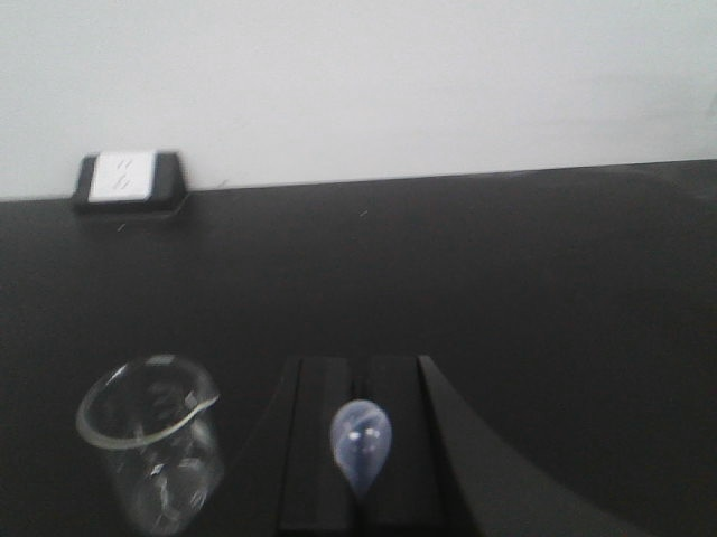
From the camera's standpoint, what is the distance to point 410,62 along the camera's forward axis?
2.564ft

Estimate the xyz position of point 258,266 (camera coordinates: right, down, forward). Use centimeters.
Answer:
(-11.7, 1.9, 64.9)

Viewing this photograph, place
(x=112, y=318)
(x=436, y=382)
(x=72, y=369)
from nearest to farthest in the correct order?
1. (x=436, y=382)
2. (x=72, y=369)
3. (x=112, y=318)

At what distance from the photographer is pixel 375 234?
705 millimetres

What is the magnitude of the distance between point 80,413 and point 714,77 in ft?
2.933

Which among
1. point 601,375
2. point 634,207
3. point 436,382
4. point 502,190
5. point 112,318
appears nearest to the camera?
point 436,382

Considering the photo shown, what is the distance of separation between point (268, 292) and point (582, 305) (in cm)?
32.2

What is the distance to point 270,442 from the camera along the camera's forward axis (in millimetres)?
90

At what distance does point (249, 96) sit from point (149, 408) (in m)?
0.536

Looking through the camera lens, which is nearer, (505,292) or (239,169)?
(505,292)

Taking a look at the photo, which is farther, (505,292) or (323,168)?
(323,168)

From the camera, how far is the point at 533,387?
453 millimetres

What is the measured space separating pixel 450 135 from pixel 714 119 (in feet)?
1.288

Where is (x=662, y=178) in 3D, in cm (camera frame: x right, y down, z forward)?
(44.0, -10.5, 80.4)

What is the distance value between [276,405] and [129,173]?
2.591ft

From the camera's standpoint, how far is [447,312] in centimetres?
54.7

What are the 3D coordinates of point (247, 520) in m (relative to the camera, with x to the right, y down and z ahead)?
(-0.014, 0.034, 0.071)

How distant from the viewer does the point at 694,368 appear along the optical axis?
0.463m

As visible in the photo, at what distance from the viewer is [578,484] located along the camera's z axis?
371 mm

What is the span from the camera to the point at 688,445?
395mm

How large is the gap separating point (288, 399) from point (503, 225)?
0.640m

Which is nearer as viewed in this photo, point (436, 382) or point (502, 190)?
point (436, 382)

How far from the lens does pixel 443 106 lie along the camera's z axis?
0.813 metres
